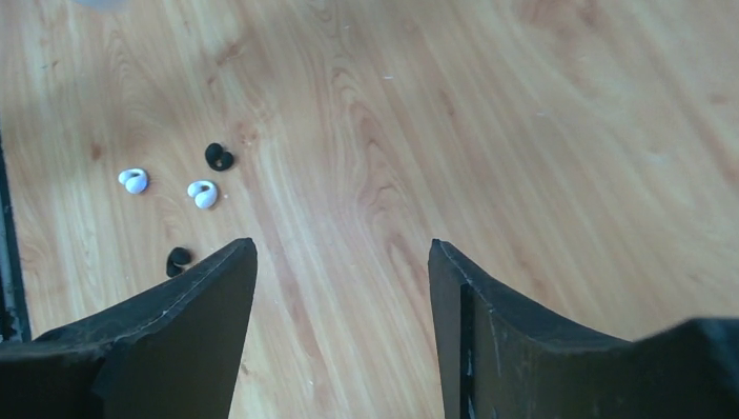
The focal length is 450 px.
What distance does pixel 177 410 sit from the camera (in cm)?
8.5

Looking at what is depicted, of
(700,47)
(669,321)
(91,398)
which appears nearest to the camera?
(91,398)

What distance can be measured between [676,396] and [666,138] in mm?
338

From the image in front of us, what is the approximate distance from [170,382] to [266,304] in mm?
296

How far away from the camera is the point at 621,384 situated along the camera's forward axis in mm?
46

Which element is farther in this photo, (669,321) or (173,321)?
(669,321)

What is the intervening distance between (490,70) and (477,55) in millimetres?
17

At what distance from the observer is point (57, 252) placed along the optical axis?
434 millimetres

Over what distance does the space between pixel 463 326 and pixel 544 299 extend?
246mm

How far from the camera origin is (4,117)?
48.6 centimetres

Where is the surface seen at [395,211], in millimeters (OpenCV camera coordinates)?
(20, 1, 357)

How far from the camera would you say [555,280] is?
320 mm

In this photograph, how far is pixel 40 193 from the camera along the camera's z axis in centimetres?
45.3

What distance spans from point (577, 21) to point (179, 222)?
0.373 m

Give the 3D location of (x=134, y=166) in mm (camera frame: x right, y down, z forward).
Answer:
(-229, -42, 429)

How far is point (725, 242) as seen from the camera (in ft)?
0.978

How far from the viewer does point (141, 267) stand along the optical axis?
1.335ft

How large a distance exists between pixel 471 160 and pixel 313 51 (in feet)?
0.570

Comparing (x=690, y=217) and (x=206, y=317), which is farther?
(x=690, y=217)

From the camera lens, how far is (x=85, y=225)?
43.2 cm

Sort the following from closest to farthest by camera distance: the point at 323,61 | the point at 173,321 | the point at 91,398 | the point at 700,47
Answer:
the point at 91,398 < the point at 173,321 < the point at 700,47 < the point at 323,61

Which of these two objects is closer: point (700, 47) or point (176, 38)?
point (700, 47)

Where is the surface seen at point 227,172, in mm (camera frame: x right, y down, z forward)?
(-128, -34, 401)
